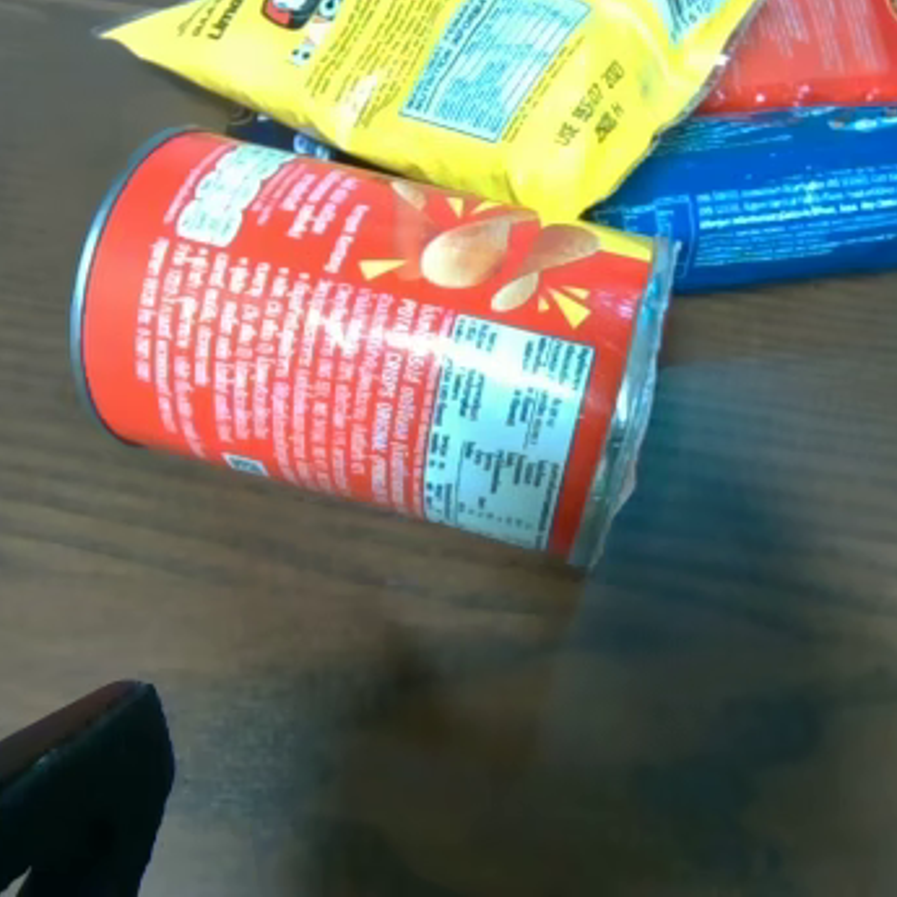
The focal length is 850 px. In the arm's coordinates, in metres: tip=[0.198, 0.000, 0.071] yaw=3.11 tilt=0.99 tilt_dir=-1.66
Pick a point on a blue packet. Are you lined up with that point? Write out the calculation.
Blue packet: at (885, 196)
Where the gripper would land if it went straight down: (504, 812)
Gap right in the image ≈ 0.090 m
Gap up in the image ≈ 0.144 m
Image right, in the arm's axes = (cos(yaw), sin(yaw)) = (cos(3.11), sin(3.11)) = (-1.000, 0.032)
Image up, in the arm's axes = (-sin(yaw), cos(yaw)) = (-0.032, -1.000)
Move = gap right × image right + gap up × image up = 0.090 × (-1.000, 0.032) + 0.144 × (-0.032, -1.000) = (-0.095, -0.141) m
Target = tip + move = (0.198, 0.000) + (-0.095, -0.141) = (0.103, -0.141) m
Distance to move = √((-0.095)² + (-0.141)²) = 0.170 m
Lined up (within 0.02 m)? 0.170 ≥ 0.02, so no
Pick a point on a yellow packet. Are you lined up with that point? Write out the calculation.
Yellow packet: at (466, 55)
Where the gripper would land if it went straight down: (504, 812)
Gap right in the image ≈ -0.017 m
Gap up in the image ≈ 0.154 m
Image right, in the arm's axes = (cos(yaw), sin(yaw)) = (cos(3.11), sin(3.11)) = (-1.000, 0.032)
Image up, in the arm's axes = (-sin(yaw), cos(yaw)) = (-0.032, -1.000)
Move = gap right × image right + gap up × image up = -0.017 × (-1.000, 0.032) + 0.154 × (-0.032, -1.000) = (0.012, -0.155) m
Target = tip + move = (0.198, 0.000) + (0.012, -0.155) = (0.210, -0.155) m
Distance to move = √(0.012² + (-0.155)²) = 0.155 m
Lined up (within 0.02 m)? 0.155 ≥ 0.02, so no
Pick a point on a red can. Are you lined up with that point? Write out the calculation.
Red can: at (373, 352)
Where the gripper would land if it went straight down: (504, 812)
Gap right in the image ≈ -0.028 m
Gap up in the image ≈ 0.065 m
Image right, in the arm's axes = (cos(yaw), sin(yaw)) = (cos(3.11), sin(3.11)) = (-1.000, 0.032)
Image up, in the arm's axes = (-sin(yaw), cos(yaw)) = (-0.032, -1.000)
Move = gap right × image right + gap up × image up = -0.028 × (-1.000, 0.032) + 0.065 × (-0.032, -1.000) = (0.026, -0.066) m
Target = tip + move = (0.198, 0.000) + (0.026, -0.066) = (0.224, -0.066) m
Distance to move = √(0.026² + (-0.066)²) = 0.071 m
Lined up (within 0.02 m)? 0.071 ≥ 0.02, so no
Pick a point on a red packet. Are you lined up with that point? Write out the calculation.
Red packet: at (854, 24)
Where the gripper would land if it went straight down: (504, 812)
Gap right in the image ≈ 0.091 m
Gap up in the image ≈ 0.208 m
Image right, in the arm's axes = (cos(yaw), sin(yaw)) = (cos(3.11), sin(3.11)) = (-1.000, 0.032)
Image up, in the arm's axes = (-sin(yaw), cos(yaw)) = (-0.032, -1.000)
Move = gap right × image right + gap up × image up = 0.091 × (-1.000, 0.032) + 0.208 × (-0.032, -1.000) = (-0.098, -0.205) m
Target = tip + move = (0.198, 0.000) + (-0.098, -0.205) = (0.100, -0.205) m
Distance to move = √((-0.098)² + (-0.205)²) = 0.227 m
Lined up (within 0.02 m)? 0.227 ≥ 0.02, so no
